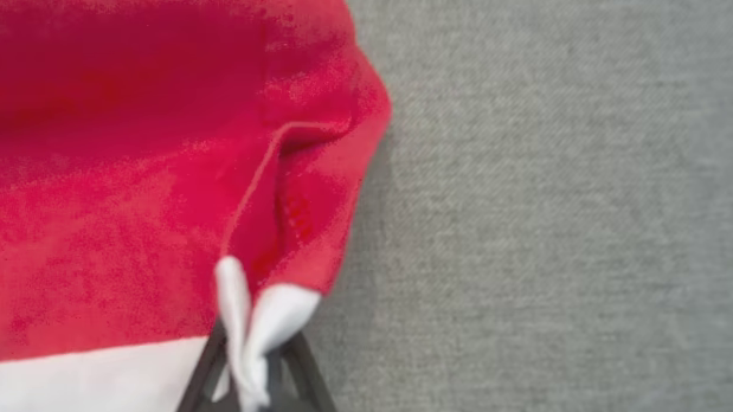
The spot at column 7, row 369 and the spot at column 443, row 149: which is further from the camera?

spot at column 443, row 149

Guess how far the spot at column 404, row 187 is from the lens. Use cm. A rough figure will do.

13

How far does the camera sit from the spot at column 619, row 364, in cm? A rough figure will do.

11

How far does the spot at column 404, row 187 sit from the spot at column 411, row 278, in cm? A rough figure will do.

2

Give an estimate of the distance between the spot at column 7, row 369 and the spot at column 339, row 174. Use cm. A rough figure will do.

8

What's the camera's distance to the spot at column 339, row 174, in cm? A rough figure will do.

12

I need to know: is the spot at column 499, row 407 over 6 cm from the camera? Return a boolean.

true

